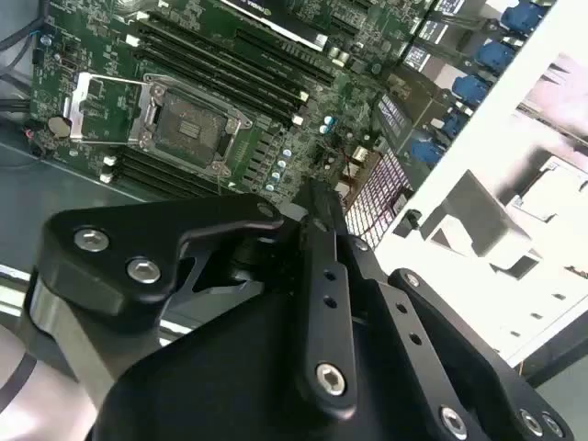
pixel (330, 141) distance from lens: 34.7 centimetres
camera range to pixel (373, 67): 31.0 centimetres
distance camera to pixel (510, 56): 18.5 centimetres
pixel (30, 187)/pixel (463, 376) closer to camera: pixel (463, 376)
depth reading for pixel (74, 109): 28.6 centimetres
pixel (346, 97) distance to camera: 32.6 centimetres
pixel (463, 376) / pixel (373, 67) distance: 27.6 centimetres
